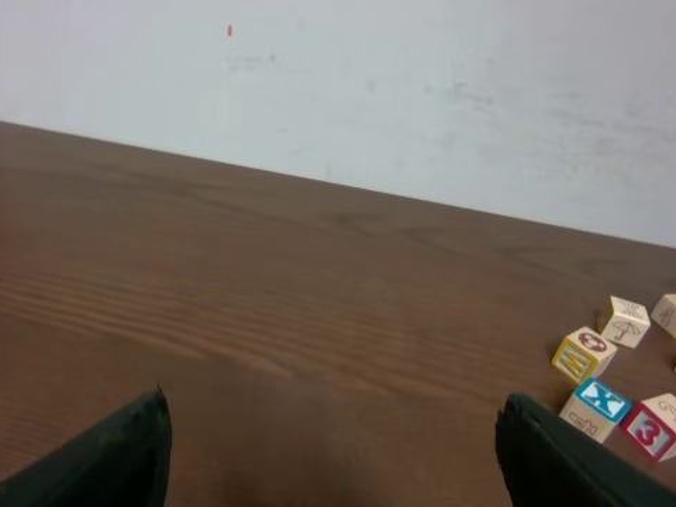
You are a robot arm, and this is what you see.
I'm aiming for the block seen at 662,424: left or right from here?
Looks like right.
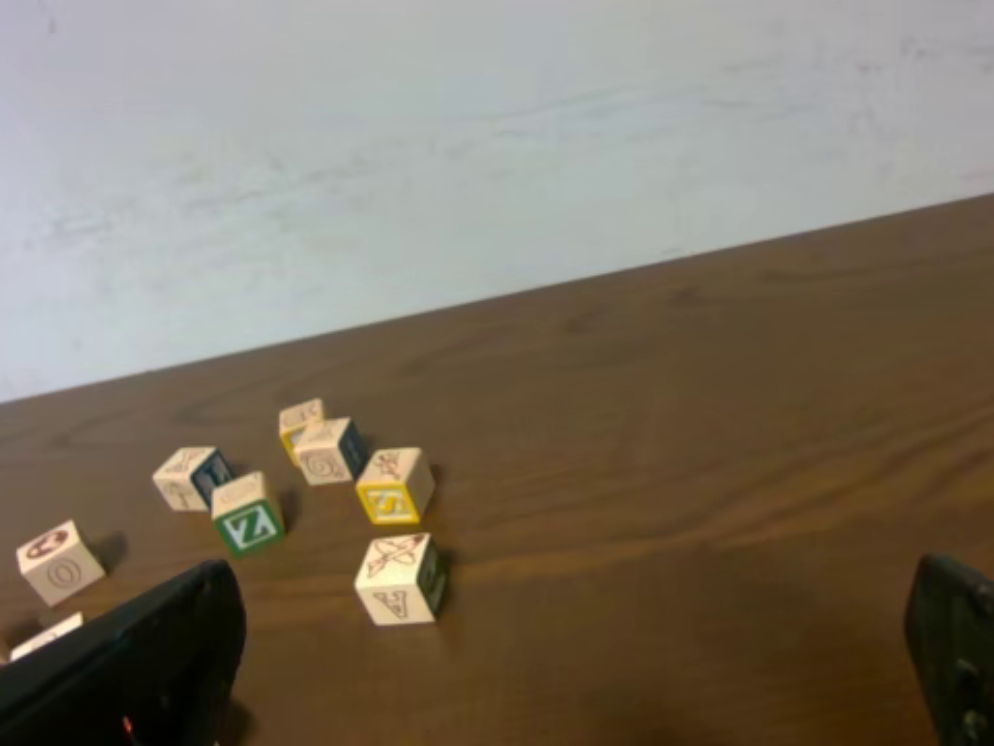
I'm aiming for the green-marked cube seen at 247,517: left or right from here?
Looks like left.
